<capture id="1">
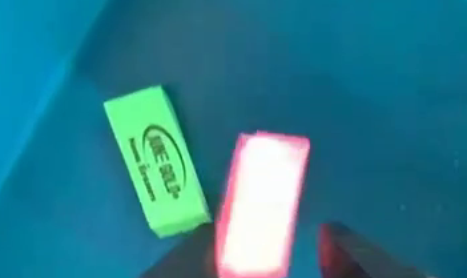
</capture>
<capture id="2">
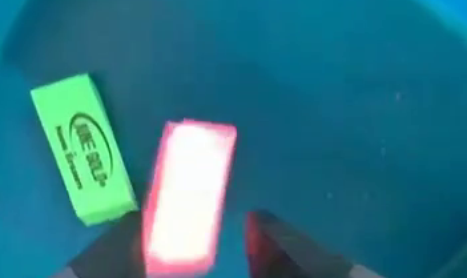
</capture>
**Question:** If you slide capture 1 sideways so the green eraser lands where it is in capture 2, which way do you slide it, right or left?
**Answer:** left

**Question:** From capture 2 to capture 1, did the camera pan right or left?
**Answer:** left

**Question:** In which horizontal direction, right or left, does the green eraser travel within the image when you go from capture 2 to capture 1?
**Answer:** right

